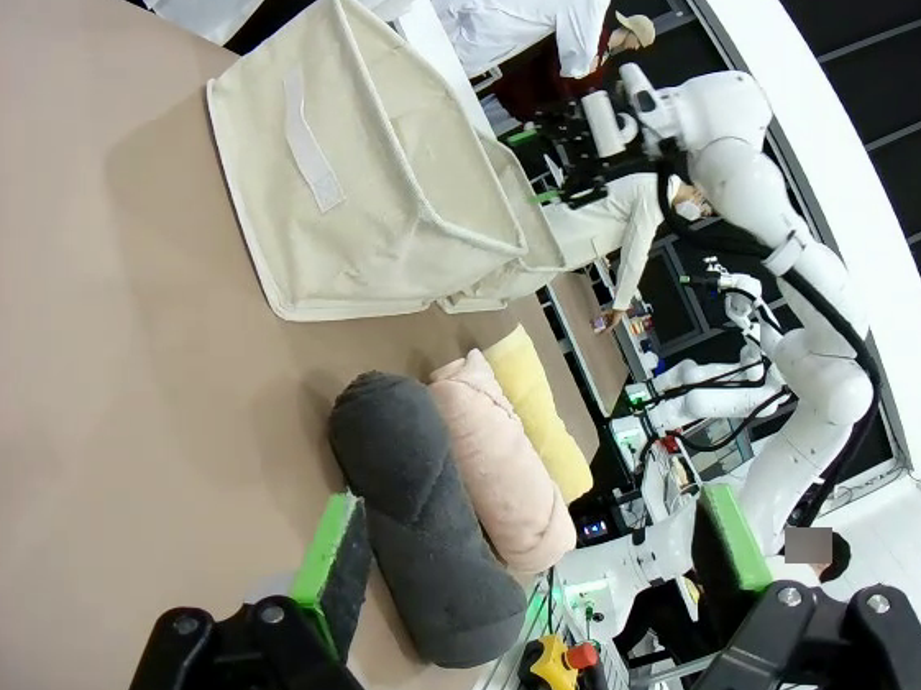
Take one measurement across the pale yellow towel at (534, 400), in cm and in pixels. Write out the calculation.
True size ≈ 20.4 cm
Opposite edges: (503, 338), (580, 493)
Size in the image = sqrt((580 - 503)^2 + (493 - 338)^2) = 173 px
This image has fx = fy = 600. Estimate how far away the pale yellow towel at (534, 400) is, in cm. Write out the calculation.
Depth = focal length * true size / size in the image = 600 * 20.4 / 173 = 70.8 cm
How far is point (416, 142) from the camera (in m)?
0.647
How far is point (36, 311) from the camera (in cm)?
20.8
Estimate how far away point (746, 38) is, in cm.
362.2
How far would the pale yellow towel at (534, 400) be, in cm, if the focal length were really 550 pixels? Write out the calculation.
Depth = focal length * true size / size in the image = 550 * 20.4 / 173 = 64.9 cm
